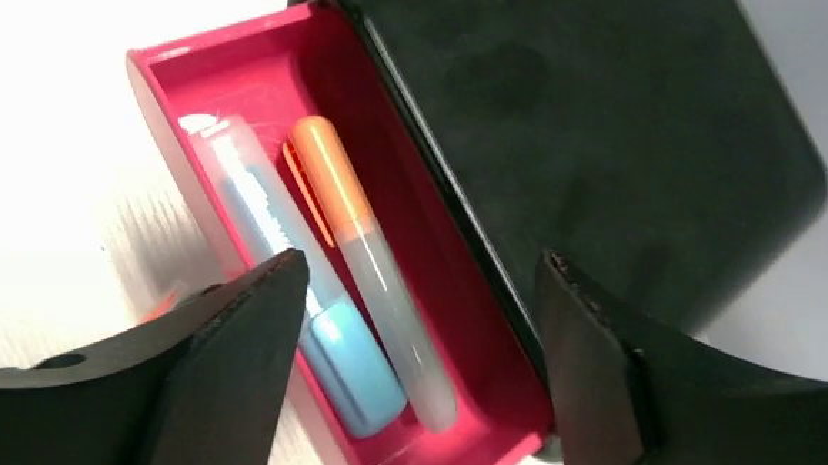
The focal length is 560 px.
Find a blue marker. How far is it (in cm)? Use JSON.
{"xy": [340, 350], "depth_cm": 18.0}
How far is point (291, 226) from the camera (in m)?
0.186
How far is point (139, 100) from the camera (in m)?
0.183
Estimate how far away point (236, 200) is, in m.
0.178
